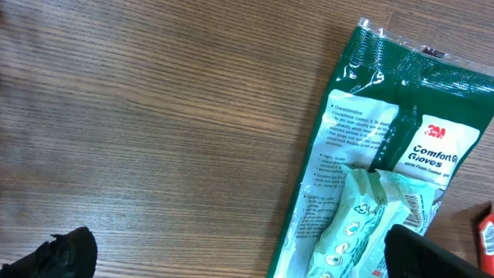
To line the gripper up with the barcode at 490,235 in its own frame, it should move 23 cm right and 11 cm down.
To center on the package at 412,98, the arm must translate right.
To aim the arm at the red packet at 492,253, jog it 24 cm right and 13 cm down.
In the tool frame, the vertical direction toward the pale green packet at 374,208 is down.
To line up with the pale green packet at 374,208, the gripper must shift right.
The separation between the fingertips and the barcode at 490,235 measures 28 cm.
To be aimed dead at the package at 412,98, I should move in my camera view up.
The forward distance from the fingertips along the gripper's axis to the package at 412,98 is 11 cm.
